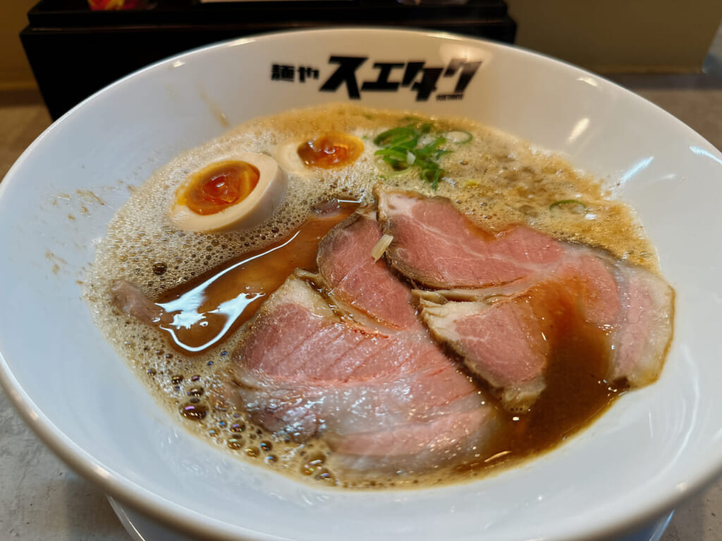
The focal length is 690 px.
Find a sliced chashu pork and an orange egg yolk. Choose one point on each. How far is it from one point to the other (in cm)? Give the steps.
Sliced chashu pork: at (522, 296), depth ≈ 22.3 cm
Orange egg yolk: at (218, 186), depth ≈ 26.8 cm
Offset in the image plane ≈ 11.5 cm
Depth offset = 26.8 - 22.3 = 4.5 cm
Total distance = √(offset in the image plane² + depth offset²) = √(11.5² + 4.5²) = 12.3 cm
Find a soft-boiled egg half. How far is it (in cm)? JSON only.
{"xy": [230, 194], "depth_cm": 26.6}
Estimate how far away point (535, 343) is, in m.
0.21
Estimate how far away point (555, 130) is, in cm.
28.4
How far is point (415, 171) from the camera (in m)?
0.28
